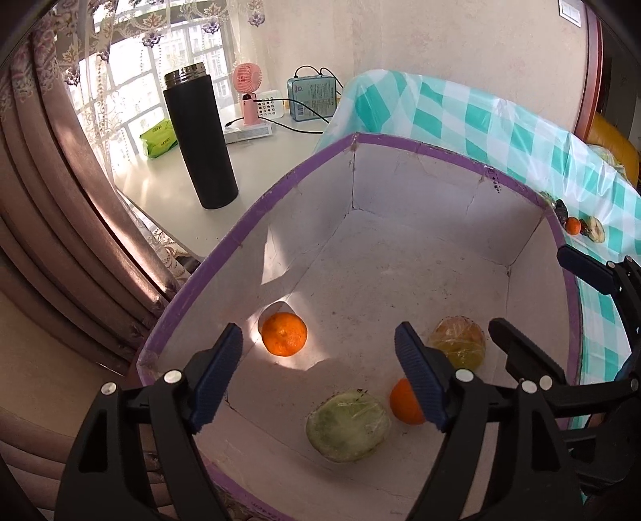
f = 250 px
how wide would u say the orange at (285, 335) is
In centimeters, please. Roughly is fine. 4 centimeters.
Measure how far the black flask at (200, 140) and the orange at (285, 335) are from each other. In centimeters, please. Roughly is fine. 26 centimeters.
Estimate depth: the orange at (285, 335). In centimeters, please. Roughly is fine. 21 centimeters.
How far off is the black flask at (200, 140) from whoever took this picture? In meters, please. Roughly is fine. 0.27 meters.
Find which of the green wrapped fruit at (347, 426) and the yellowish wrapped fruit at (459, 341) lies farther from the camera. The yellowish wrapped fruit.
